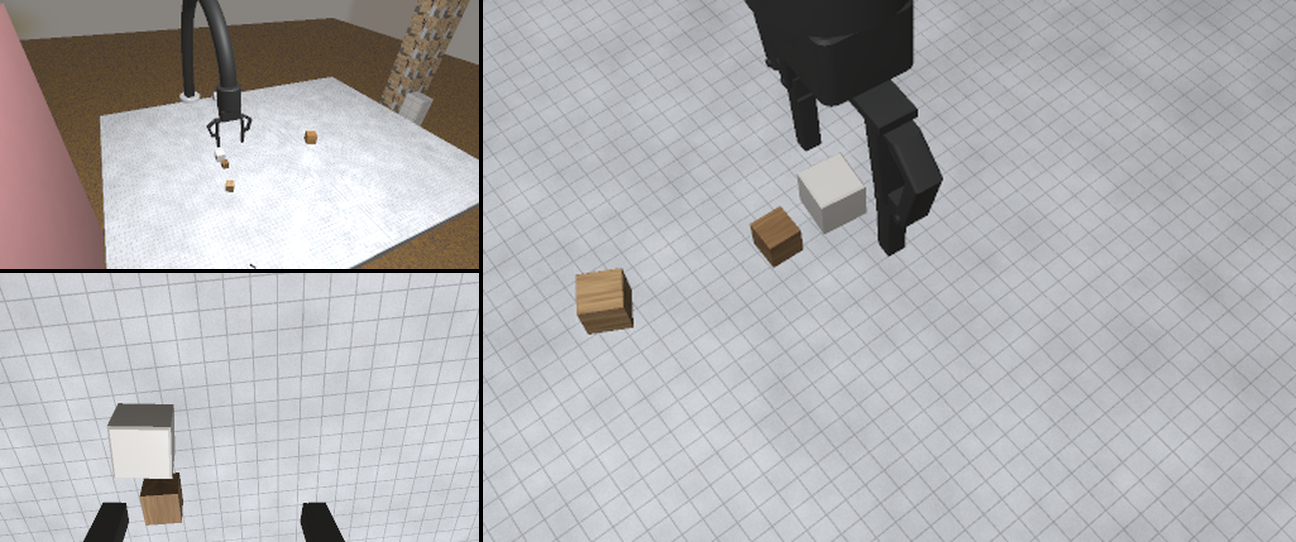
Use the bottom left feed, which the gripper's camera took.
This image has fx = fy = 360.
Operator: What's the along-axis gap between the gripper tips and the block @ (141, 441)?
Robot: 1.2 in along the approach axis.
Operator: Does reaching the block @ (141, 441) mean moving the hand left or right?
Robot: That's left.
